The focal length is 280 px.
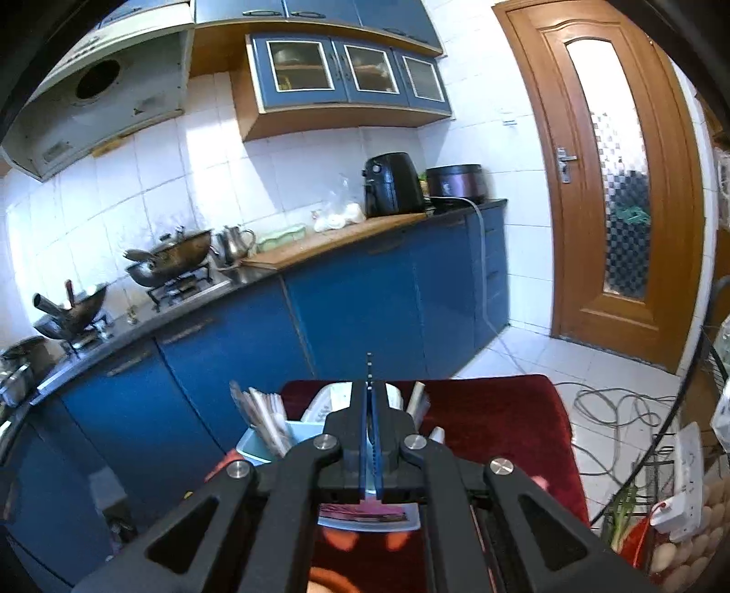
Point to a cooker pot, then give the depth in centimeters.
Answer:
(456,182), 121.7 centimeters

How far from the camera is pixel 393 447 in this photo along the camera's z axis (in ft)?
0.250

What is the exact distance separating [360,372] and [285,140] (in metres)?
1.082

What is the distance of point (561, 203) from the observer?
3.415 feet

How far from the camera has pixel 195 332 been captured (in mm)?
610

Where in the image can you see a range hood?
[101, 87]

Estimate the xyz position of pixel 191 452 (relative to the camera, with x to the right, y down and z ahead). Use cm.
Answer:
(-51.7, 40.3, 64.1)

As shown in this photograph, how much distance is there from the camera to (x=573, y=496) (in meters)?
0.222

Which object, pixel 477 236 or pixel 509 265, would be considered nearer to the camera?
pixel 477 236

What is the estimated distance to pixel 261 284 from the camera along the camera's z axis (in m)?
0.695

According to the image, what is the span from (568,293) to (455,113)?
1191 millimetres

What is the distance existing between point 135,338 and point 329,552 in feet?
2.040

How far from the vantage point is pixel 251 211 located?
1083 mm

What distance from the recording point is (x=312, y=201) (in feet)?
4.063

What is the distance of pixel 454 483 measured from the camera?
0.058 meters

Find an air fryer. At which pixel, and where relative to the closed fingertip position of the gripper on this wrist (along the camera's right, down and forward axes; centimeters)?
[391, 184], offset (10.7, -59.4, 95.8)

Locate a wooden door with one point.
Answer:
[601, 182]

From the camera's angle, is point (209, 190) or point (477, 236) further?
point (477, 236)

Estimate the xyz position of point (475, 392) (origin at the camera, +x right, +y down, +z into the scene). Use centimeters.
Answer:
(19.7, 13.7, 46.6)

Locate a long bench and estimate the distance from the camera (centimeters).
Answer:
(320, 241), 81.9 centimeters

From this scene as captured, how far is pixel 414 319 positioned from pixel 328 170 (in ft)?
2.764

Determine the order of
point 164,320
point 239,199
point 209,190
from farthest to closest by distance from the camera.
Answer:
1. point 239,199
2. point 209,190
3. point 164,320
